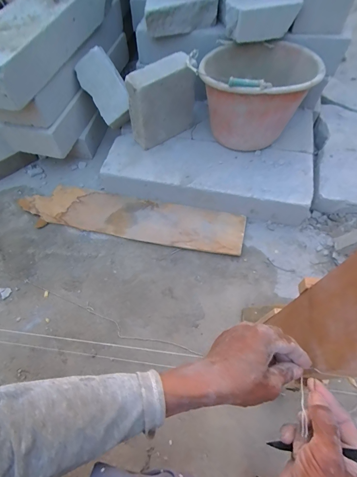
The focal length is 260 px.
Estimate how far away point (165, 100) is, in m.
0.741
